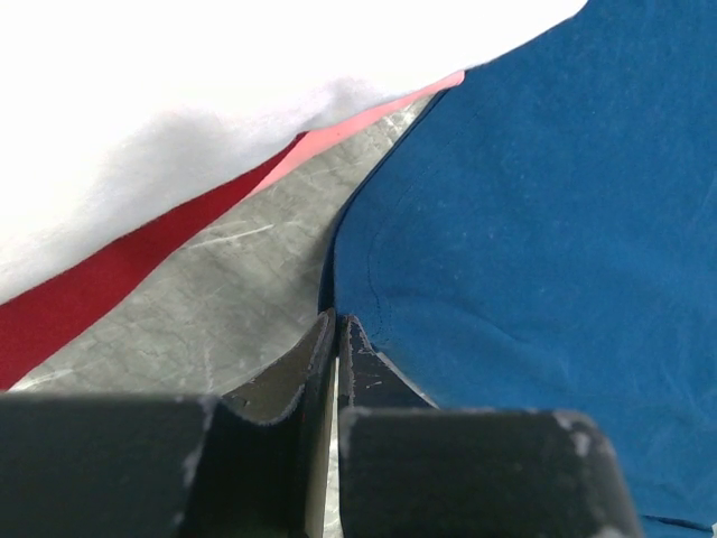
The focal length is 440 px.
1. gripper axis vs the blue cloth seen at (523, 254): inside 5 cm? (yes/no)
No
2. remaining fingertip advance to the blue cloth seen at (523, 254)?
9.3 cm
